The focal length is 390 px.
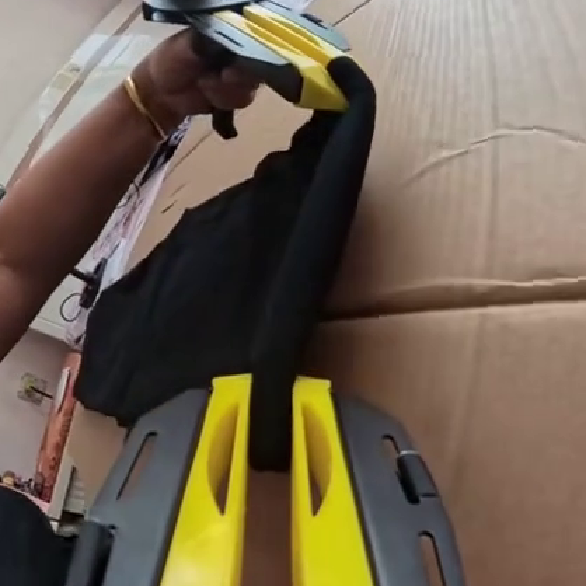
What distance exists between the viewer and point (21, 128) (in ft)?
11.248

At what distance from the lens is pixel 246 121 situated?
4.382 ft

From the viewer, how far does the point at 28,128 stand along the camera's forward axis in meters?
3.466

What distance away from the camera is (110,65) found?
4084 millimetres

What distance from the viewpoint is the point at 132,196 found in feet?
9.102

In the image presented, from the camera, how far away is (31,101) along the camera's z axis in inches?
139.17

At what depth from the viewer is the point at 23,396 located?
3.140m

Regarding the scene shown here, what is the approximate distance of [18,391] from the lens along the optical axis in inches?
123.11
